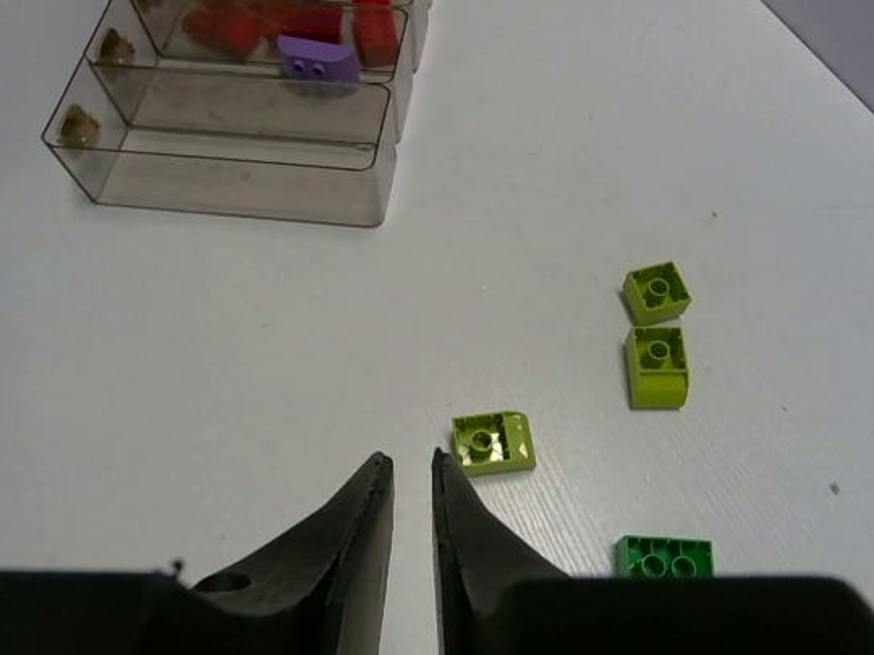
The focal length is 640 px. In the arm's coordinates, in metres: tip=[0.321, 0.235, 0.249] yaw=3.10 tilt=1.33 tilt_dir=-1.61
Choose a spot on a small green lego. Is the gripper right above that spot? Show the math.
Small green lego: at (491, 443)
Spot straight below the gripper: (430, 603)
Gap right in the picture ≈ 0.035 m
Gap up in the picture ≈ 0.088 m
Picture right, in the arm's axes = (cos(yaw), sin(yaw)) = (cos(3.10), sin(3.10)) = (-0.999, 0.042)
Picture up, in the arm's axes = (-sin(yaw), cos(yaw)) = (-0.042, -0.999)
Move = gap right · picture right + gap up · picture up = 0.035 · (-0.999, 0.042) + 0.088 · (-0.042, -0.999) = (-0.039, -0.086) m
Goal = tip + move = (0.321, 0.235) + (-0.039, -0.086) = (0.282, 0.149) m
Distance to move = √((-0.039)² + (-0.086)²) = 0.094 m
Lined up (within 0.02 m)? 0.094 ≥ 0.02, so no
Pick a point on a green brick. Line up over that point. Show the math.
Green brick: at (656, 291)
Spot straight below the gripper: (430, 603)
Gap right in the picture ≈ 0.149 m
Gap up in the picture ≈ 0.197 m
Picture right, in the arm's axes = (cos(yaw), sin(yaw)) = (cos(3.10), sin(3.10)) = (-0.999, 0.042)
Picture up, in the arm's axes = (-sin(yaw), cos(yaw)) = (-0.042, -0.999)
Move = gap right · picture right + gap up · picture up = 0.149 · (-0.999, 0.042) + 0.197 · (-0.042, -0.999) = (-0.157, -0.191) m
Goal = tip + move = (0.321, 0.235) + (-0.157, -0.191) = (0.164, 0.044) m
Distance to move = √((-0.157)² + (-0.191)²) = 0.247 m
Lined up to begin with (within 0.02 m)? 0.247 ≥ 0.02, so no
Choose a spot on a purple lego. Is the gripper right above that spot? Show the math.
Purple lego: at (318, 60)
Spot straight below the gripper: (430, 603)
Gap right in the picture ≈ -0.091 m
Gap up in the picture ≈ 0.396 m
Picture right, in the arm's axes = (cos(yaw), sin(yaw)) = (cos(3.10), sin(3.10)) = (-0.999, 0.042)
Picture up, in the arm's axes = (-sin(yaw), cos(yaw)) = (-0.042, -0.999)
Move = gap right · picture right + gap up · picture up = -0.091 · (-0.999, 0.042) + 0.396 · (-0.042, -0.999) = (0.074, -0.399) m
Goal = tip + move = (0.321, 0.235) + (0.074, -0.399) = (0.395, -0.164) m
Distance to move = √(0.074² + (-0.399)²) = 0.406 m
Lined up (within 0.02 m)? 0.406 ≥ 0.02, so no
